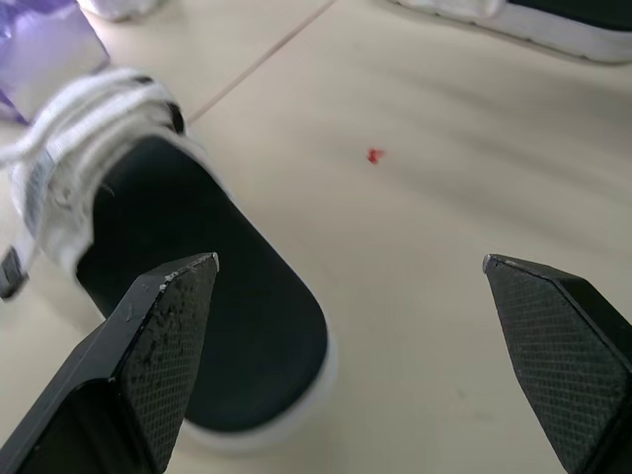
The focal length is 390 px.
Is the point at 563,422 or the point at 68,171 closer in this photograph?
the point at 563,422

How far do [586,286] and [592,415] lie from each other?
0.022 m

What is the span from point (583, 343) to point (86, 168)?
16.6 cm

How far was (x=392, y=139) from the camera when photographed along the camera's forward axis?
26.8 centimetres

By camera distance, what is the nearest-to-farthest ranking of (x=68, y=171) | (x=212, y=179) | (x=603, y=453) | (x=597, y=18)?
(x=603, y=453) < (x=68, y=171) < (x=212, y=179) < (x=597, y=18)

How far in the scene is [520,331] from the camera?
0.280 feet

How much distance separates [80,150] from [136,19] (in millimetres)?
313

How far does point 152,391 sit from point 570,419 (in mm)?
73

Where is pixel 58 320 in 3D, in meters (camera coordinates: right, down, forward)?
(-0.109, 0.035, 0.162)

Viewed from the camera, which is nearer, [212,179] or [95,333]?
[95,333]

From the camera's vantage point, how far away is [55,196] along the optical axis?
14.7cm

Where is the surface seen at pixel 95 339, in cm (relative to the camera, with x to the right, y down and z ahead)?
(-3.6, 1.6, 6.2)

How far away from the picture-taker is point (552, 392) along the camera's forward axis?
0.240 feet

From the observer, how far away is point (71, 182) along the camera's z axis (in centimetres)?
14.8

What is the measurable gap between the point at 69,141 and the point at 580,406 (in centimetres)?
17.2

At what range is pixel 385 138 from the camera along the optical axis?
0.269 m

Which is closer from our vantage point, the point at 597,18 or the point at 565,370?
the point at 565,370

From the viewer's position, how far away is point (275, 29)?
1.186 ft

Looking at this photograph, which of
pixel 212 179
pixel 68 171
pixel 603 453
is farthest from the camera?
pixel 212 179

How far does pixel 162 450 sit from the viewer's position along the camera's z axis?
2.65 inches

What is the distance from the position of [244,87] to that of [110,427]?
0.977ft

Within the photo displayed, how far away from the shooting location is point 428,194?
0.239 metres

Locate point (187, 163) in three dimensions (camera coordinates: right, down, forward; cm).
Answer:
(-6.5, -3.7, 19.4)
